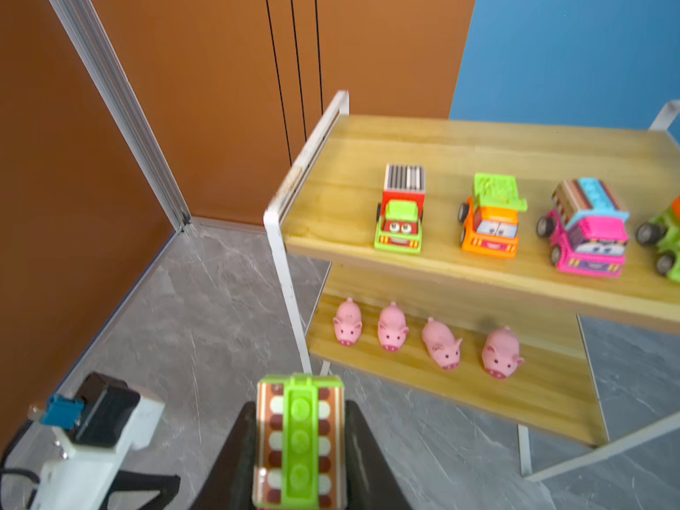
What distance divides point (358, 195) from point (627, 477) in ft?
1.589

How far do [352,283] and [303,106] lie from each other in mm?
308

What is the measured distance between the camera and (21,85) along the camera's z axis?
387 millimetres

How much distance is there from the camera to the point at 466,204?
0.226 m

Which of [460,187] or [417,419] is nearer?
[460,187]

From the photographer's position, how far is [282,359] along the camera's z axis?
20.12 inches

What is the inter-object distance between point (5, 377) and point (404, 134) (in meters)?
0.689

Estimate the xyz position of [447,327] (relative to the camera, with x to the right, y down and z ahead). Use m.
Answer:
(0.113, 0.073, 0.345)

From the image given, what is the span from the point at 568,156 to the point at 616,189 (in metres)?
0.045

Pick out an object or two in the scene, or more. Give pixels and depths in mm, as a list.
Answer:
- shelf (460, 141): 300 mm
- car (300, 453): 75 mm

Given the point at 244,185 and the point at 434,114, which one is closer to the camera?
the point at 434,114

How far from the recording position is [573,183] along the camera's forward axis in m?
0.203

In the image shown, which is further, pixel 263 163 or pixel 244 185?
pixel 244 185

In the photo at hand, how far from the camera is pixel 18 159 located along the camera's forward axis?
0.398 meters

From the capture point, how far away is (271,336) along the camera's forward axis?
21.10 inches

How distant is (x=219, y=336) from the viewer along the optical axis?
53.6 cm

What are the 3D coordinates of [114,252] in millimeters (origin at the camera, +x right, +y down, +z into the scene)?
(-489, -4, 587)

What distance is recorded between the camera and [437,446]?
440 mm
